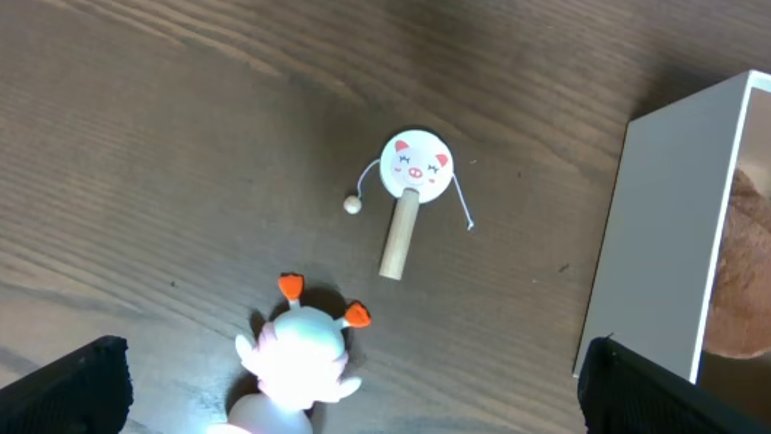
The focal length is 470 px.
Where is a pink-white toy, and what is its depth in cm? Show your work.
Position in the image: (297, 356)
Edges: (242, 360), (350, 392)
Size in pixels = √((350 − 242)² + (392 − 360)²) = 113 px
Actual size ≈ 6.8 cm
Distance from the camera = focal length × actual size / size in pixels = 470 × 6.8 / 113 = 28.3 cm
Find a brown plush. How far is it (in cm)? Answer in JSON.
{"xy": [760, 303], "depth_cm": 25.5}
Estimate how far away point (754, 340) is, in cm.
25.9
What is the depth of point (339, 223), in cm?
32.4
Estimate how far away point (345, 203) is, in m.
0.33
